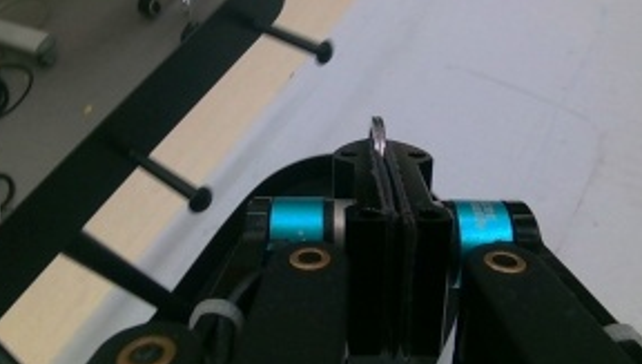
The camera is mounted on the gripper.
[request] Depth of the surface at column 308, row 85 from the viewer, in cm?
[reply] Looks like 40.5 centimetres.
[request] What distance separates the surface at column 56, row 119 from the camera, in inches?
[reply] The camera is 51.3 inches from the surface at column 56, row 119.
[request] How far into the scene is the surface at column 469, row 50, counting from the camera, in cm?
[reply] 40.1 centimetres from the camera.
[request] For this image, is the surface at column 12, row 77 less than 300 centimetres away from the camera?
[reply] yes
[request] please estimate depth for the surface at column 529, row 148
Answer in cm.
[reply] Close to 35.2 centimetres.
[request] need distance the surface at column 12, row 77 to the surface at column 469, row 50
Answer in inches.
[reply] Best guess: 56.3 inches.
